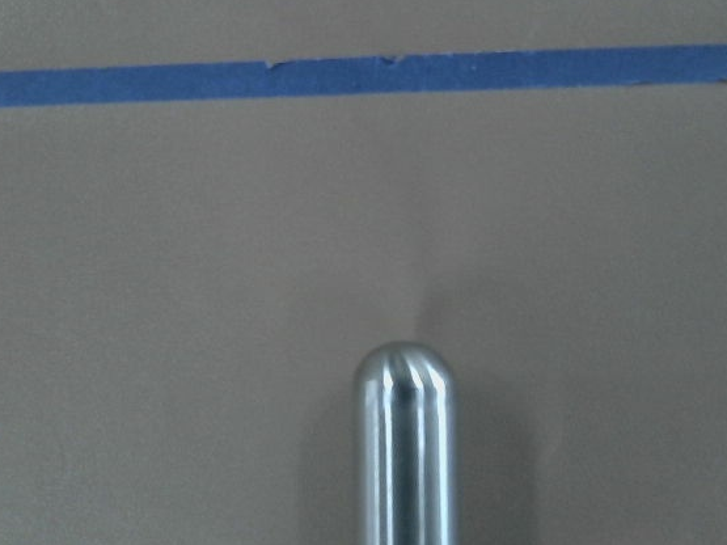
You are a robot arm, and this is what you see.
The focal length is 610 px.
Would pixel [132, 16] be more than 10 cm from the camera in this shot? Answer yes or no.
Yes.

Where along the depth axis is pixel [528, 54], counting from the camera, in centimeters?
I'd estimate 16.2 cm.

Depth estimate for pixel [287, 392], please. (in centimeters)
Around 16.9 cm.

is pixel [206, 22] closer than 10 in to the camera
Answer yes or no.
Yes.

